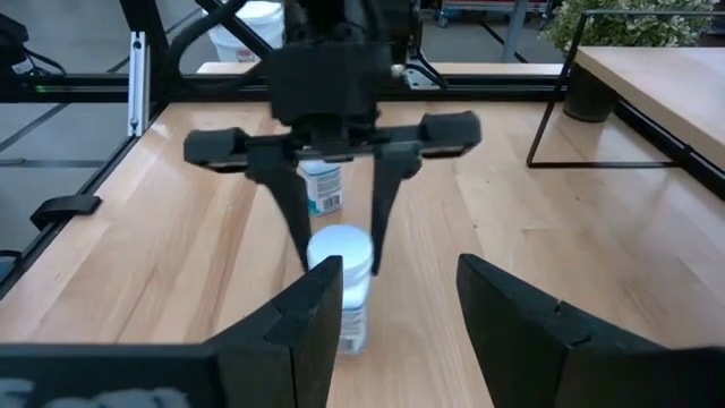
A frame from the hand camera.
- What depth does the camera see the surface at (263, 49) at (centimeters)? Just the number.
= 54.8
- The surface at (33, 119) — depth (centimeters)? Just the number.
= 228.0
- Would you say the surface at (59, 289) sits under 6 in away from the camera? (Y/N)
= N.
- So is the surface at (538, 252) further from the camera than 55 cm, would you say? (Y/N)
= N.
